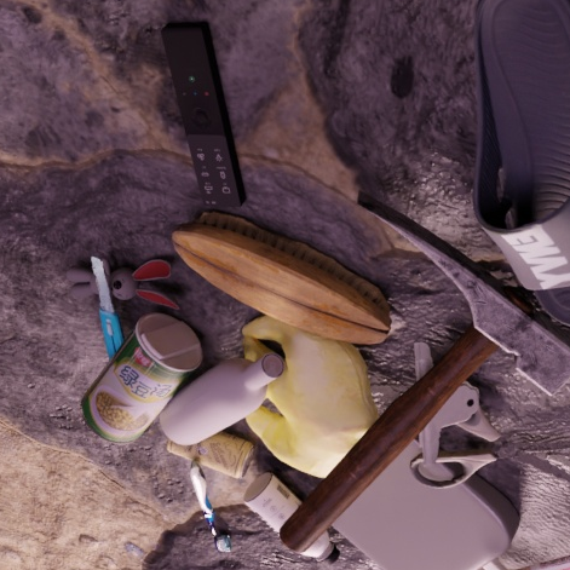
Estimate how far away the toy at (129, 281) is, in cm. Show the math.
Opposite edges: (70, 284), (175, 301)
Actual span parallel to the image plane ≈ 9.5 cm
Span in the image = sqrt((175 - 70)^2 + (301 - 284)^2) = 106 px
Focal length ≈ 1110 px
Depth = focal length * actual span / span in the image = 1110 * 9.5 / 106 = 99.5 cm
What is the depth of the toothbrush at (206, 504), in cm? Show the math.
Opposite edges: (191, 463), (228, 552)
Actual span parallel to the image plane ≈ 9.9 cm
Span in the image = sqrt((228 - 191)^2 + (552 - 463)^2) = 96 px
Depth = focal length * actual span / span in the image = 1110 * 9.9 / 96 = 114.5 cm
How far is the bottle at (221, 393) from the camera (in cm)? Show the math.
Opposite edges: (164, 436), (281, 357)
Actual span parallel to the image plane ≈ 12.5 cm
Span in the image = sqrt((281 - 164)^2 + (436 - 357)^2) = 141 px
Depth = focal length * actual span / span in the image = 1110 * 12.5 / 141 = 98.4 cm
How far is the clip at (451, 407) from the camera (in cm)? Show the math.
Opposite edges: (428, 345), (433, 464)
Actual span parallel to the image plane ≈ 10.2 cm
Span in the image = sqrt((433 - 428)^2 + (464 - 345)^2) = 119 px
Depth = focal length * actual span / span in the image = 1110 * 10.2 / 119 = 95.1 cm
